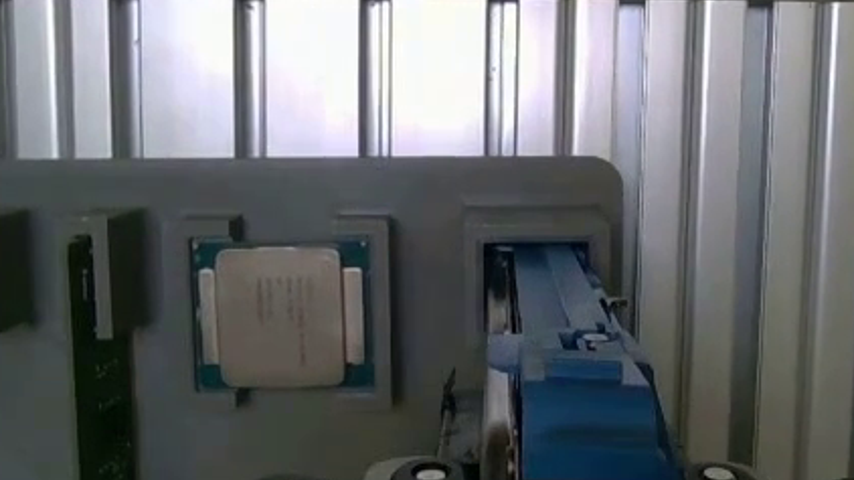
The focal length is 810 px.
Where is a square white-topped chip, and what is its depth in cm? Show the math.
Position in the image: (278, 296)
Edges: (280, 248), (280, 385)
Apparent size = 385 − 248 = 137 px
Actual size ≈ 4.1 cm
Depth = focal length × actual size ÷ apparent size = 810 × 4.1 ÷ 137 = 24.2 cm
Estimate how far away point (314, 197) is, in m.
0.240
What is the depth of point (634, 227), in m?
0.252
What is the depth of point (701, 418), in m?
0.256
